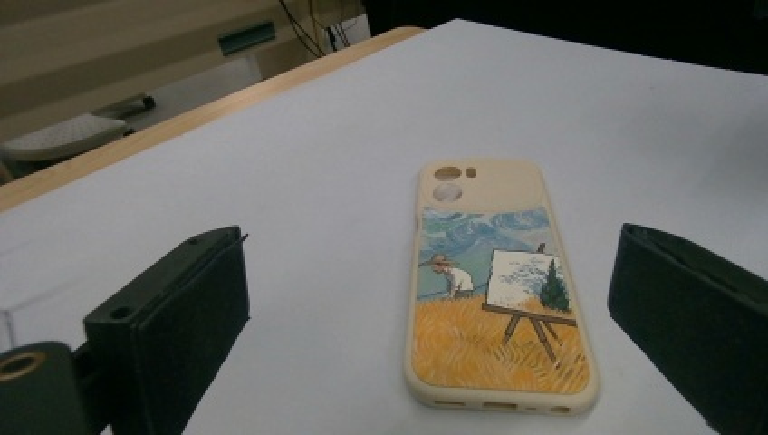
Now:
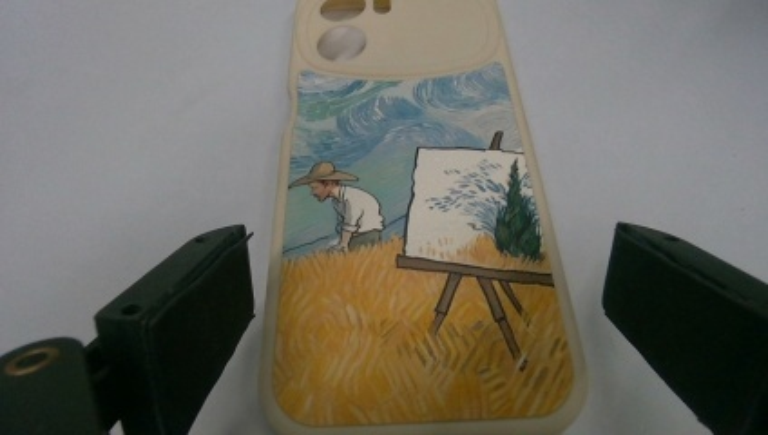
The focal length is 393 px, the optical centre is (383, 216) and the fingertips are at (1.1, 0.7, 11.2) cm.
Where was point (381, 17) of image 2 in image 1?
[470, 179]
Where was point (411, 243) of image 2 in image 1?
[490, 298]
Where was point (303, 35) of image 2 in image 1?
[424, 187]
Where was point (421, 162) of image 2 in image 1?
[495, 257]
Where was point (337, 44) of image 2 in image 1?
[444, 193]
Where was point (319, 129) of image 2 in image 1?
[435, 237]
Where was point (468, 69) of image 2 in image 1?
[523, 209]
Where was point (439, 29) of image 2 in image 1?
[506, 187]
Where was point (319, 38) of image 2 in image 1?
[434, 190]
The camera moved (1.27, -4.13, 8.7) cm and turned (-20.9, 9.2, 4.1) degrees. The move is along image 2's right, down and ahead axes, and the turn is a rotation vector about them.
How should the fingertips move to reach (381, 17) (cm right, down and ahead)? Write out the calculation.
In image 1: (470, 179)
Lens distortion: small
With the camera's turn undone = (470, 179) rotated by (20.9, -9.2, -4.1) degrees = (402, 20)
Disparity in x = 402 - 381 = 21 px
Pixels from centre = 402 - 383 = 19 px
Depth = (focal length · move right - pixels from centre · move ahead) / disparity = (393 · 1.27 - 19 · 8.7) / 21 = (499.11 - 165.3) / 21 = 333.81 / 21 = 15.9 cm
Right of the camera = (x - centre x) · depth / focal length = (381 - 383) · 15.9 / 393 = -0.1 cm
Down from the camera = (y - centre y) · depth / focal length = (17 - 216) · 15.9 / 393 = -8.1 cm
Offset = (right, down, depth) - fingertips = (-0.1, -8.1, 15.9) - (1.1, 0.7, 11.2) = (-1.2, -8.8, 4.7) cm
Would closing now pinch that exact spot? no
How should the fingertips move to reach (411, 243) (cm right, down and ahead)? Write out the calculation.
In image 1: (490, 298)
Lens distortion: small
With the camera's turn undone = (490, 298) rotated by (20.9, -9.2, -4.1) degrees = (424, 147)
Disparity in y = 147 - 243 = -96 px
Pixels from centre = 147 - 216 = -69 px
Depth = (focal length · move down - pixels from centre · move ahead) / disparity = (393 · (-4.13) - (-69) · 8.7) / (-96) = (-1623.09 - (-600.3)) / (-96) = -1022.79 / (-96) = 10.7 cm
Right of the camera = (x - centre x) · depth / focal length = (411 - 383) · 10.7 / 393 = 0.8 cm
Down from the camera = (y - centre y) · depth / focal length = (243 - 216) · 10.7 / 393 = 0.7 cm
Offset = (right, down, depth) - fingertips = (0.8, 0.7, 10.7) - (1.1, 0.7, 11.2) = (-0.3, 0.0, -0.5) cm
Would closing now pinch that exact spot? yes
